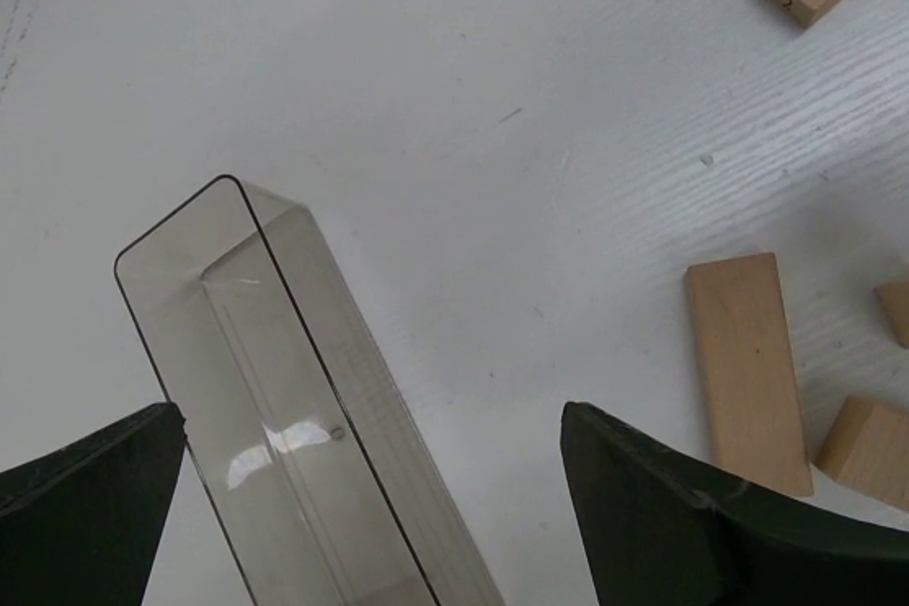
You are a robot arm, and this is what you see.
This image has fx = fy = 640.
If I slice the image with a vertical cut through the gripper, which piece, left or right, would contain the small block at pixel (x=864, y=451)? right
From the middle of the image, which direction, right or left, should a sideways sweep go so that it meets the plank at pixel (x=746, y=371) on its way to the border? right
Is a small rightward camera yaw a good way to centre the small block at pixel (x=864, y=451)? yes
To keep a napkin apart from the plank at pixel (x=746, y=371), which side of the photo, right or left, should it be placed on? left
